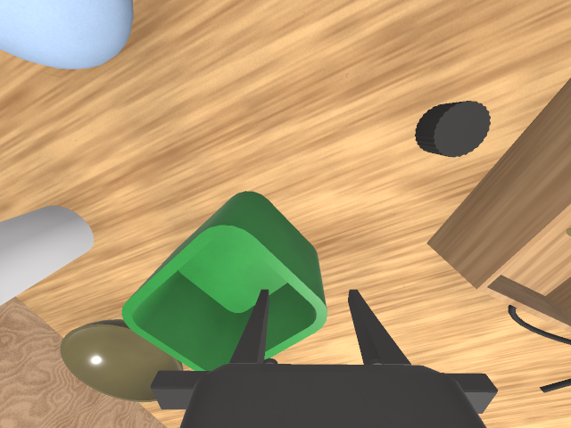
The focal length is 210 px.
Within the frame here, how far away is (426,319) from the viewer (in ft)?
0.614

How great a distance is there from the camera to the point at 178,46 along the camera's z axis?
117mm

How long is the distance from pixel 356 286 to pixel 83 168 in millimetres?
219

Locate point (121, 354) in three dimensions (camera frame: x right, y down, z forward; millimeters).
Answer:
(-167, 144, 218)

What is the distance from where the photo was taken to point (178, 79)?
0.123 metres

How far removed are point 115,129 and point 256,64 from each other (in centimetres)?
9.8

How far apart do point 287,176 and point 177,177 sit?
76 mm

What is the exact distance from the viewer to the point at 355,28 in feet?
0.362

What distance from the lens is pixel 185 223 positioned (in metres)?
0.160

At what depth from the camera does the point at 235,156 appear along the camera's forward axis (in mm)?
139

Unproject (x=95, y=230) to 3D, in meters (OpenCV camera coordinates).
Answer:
(-0.148, 0.013, 0.166)

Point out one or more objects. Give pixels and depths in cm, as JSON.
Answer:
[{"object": "bin", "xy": [231, 286], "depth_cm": 17.8}, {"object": "cap", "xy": [453, 128], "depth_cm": 11.0}, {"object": "bowl", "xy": [115, 359], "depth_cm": 21.9}]

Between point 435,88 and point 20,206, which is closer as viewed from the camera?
point 435,88

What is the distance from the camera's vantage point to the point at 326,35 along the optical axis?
0.112 m

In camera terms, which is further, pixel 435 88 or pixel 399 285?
pixel 399 285

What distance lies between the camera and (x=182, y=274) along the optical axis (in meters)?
0.175

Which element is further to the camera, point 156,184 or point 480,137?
point 156,184

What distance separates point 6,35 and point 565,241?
31.2 centimetres
